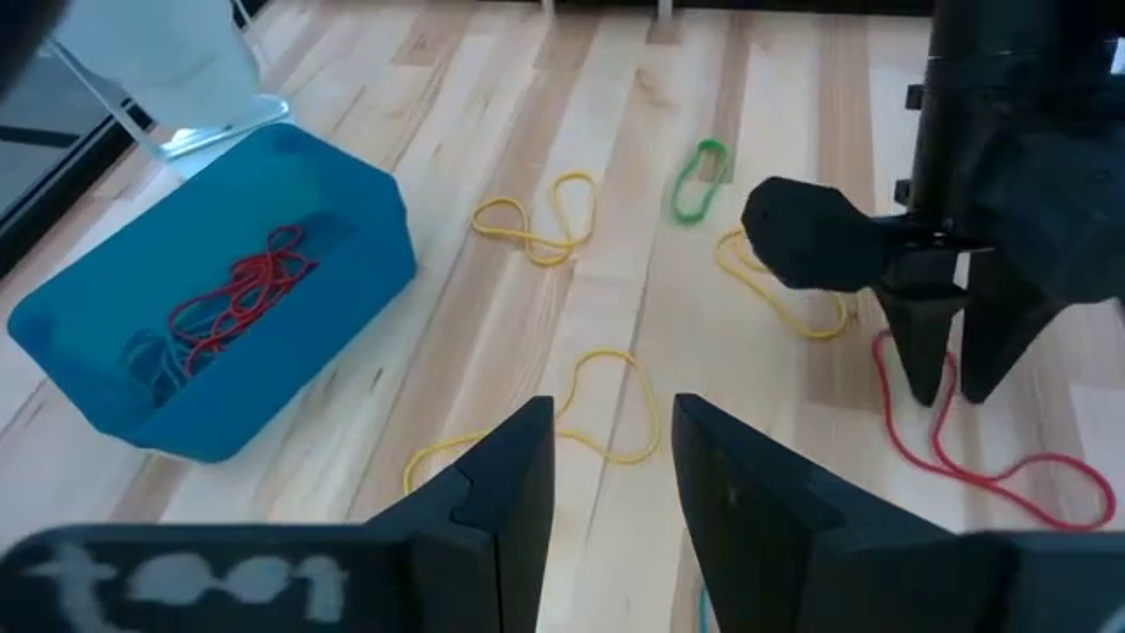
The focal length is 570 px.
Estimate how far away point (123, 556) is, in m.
0.035
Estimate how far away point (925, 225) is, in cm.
23.8
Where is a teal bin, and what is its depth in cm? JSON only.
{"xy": [88, 324], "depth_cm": 32.4}
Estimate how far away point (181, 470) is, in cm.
31.0
